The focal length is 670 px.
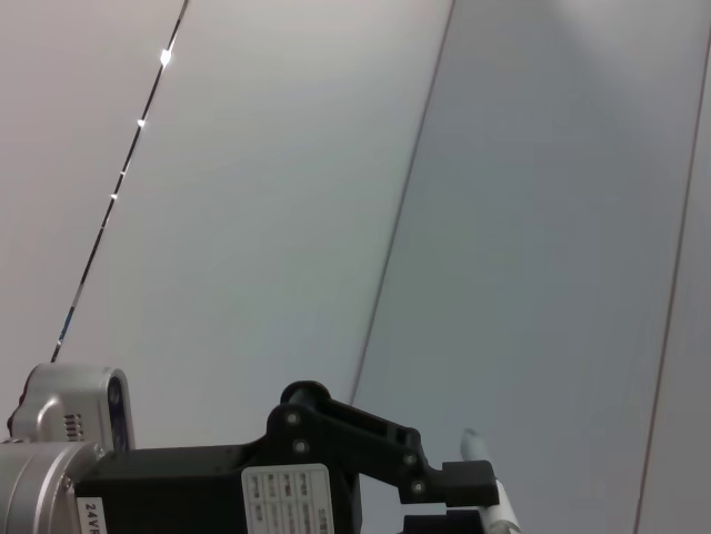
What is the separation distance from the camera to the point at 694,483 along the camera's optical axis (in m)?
0.502

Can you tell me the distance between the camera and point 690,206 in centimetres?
59.0

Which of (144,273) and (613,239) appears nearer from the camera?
(613,239)

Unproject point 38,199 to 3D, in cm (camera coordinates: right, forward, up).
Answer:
(-34.2, 71.7, 7.3)

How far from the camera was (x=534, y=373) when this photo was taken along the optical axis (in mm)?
656

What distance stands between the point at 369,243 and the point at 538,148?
0.263 meters

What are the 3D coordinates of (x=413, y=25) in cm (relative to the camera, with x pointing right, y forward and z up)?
(7.5, 99.1, 35.7)

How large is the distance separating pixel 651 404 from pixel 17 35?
724 mm

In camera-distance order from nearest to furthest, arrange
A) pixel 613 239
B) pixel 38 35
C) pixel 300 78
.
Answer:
1. pixel 613 239
2. pixel 38 35
3. pixel 300 78

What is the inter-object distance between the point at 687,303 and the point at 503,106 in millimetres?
376

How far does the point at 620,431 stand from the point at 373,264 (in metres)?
0.428

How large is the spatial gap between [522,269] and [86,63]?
1.757ft

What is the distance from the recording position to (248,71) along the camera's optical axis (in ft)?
2.829

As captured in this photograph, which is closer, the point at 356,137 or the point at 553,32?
the point at 553,32

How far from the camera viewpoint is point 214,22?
33.41 inches

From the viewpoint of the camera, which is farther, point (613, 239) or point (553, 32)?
point (553, 32)

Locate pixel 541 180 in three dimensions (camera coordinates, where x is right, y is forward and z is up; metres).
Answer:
(0.197, 0.745, 0.097)

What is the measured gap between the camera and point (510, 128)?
81.8 cm

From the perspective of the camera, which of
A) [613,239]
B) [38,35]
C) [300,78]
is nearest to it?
[613,239]

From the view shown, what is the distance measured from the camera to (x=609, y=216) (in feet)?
2.144

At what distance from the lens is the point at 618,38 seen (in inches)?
28.70

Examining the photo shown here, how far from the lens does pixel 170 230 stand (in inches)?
31.03

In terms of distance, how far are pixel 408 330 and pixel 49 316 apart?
1.326ft
